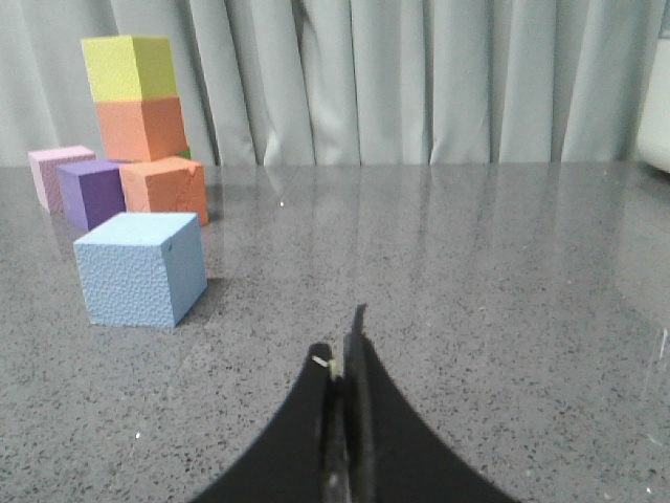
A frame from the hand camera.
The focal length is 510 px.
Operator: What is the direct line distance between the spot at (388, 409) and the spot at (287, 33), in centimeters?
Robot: 71.5 cm.
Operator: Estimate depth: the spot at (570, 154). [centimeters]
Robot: 74.7 cm.
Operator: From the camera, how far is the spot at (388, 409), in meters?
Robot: 0.084 m.
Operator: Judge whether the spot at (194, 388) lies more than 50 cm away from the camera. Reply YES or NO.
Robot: NO.
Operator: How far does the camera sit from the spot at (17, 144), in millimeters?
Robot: 822 mm.
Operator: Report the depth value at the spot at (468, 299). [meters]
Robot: 0.370 m.
